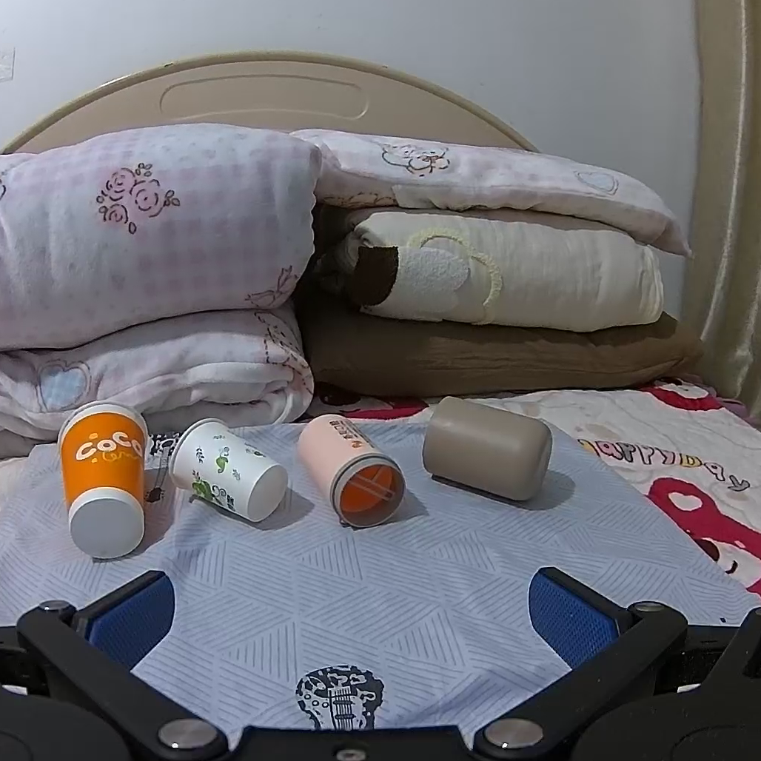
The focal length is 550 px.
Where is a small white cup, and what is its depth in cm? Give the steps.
Location: (215, 466)
Edges: (177, 442), (283, 496)
Apparent size = √((283 - 177)² + (496 - 442)²) = 119 px
True size ≈ 9.8 cm
Distance from the camera = focal length · true size / apparent size = 550 · 9.8 / 119 = 45.3 cm
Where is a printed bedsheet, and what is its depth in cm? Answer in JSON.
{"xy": [700, 442], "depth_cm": 64.9}
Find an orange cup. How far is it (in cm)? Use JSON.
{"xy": [100, 442], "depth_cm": 41.3}
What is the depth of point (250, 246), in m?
0.518
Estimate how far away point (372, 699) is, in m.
0.287
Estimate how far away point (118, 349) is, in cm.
53.7
